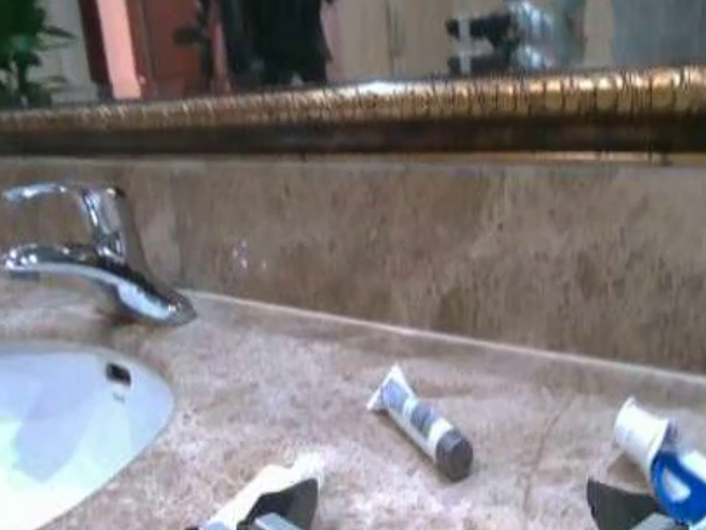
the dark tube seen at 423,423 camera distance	37.4cm
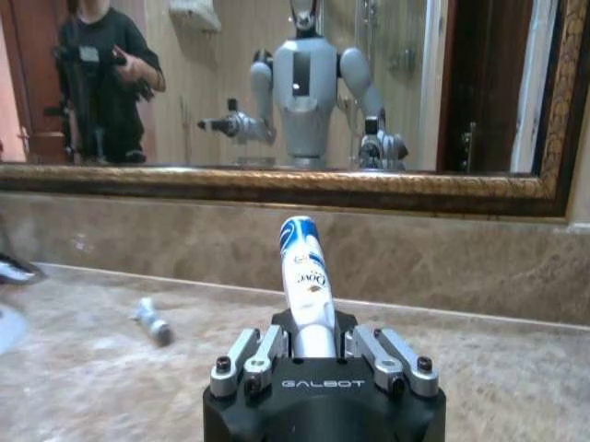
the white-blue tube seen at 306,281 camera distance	23.3cm
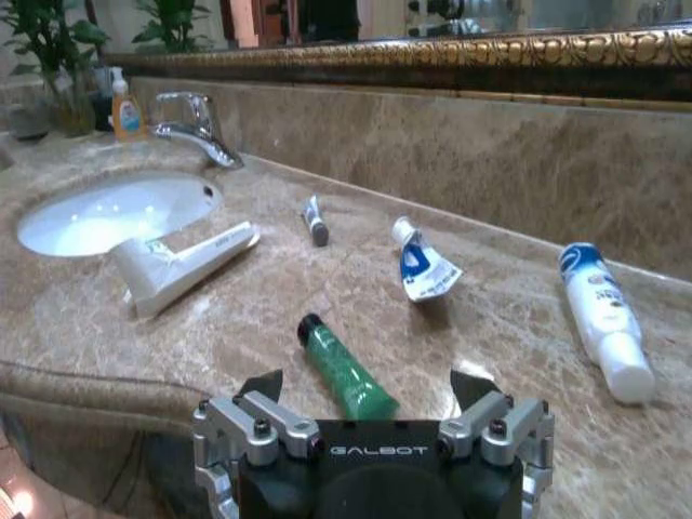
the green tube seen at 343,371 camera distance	26.7cm
